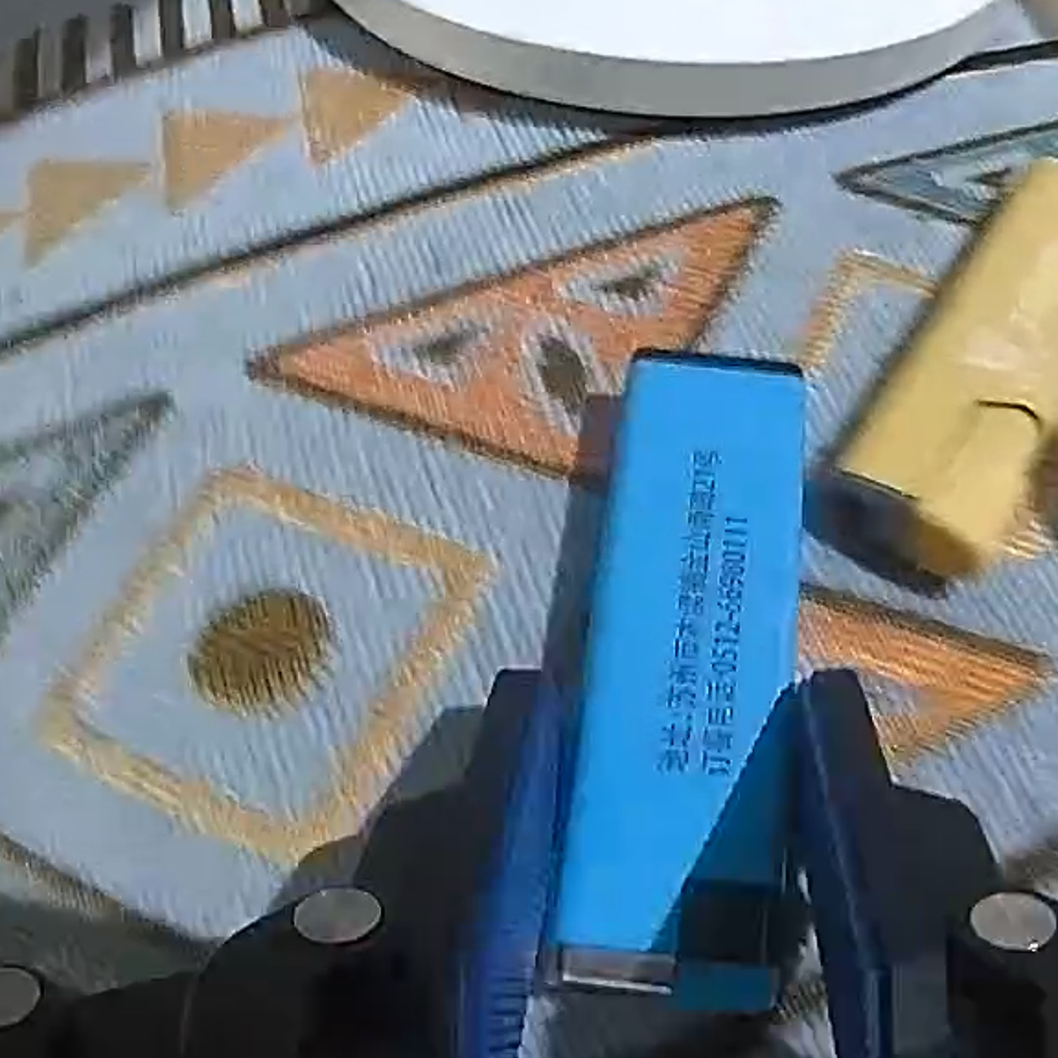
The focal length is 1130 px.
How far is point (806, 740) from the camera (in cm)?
11.1
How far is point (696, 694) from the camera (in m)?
0.120
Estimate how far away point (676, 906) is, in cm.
10.8
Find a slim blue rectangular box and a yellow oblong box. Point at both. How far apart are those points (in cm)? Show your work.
Slim blue rectangular box: pixel (683, 641), depth: about 12.4 cm
Yellow oblong box: pixel (1005, 365), depth: about 15.2 cm
Offset in the image plane: about 5.5 cm
Depth offset = 15.2 - 12.4 = 2.8 cm
Distance = sqrt(offset in the image plane^2 + depth offset^2) = sqrt(5.5^2 + 2.8^2) = 6.2 cm
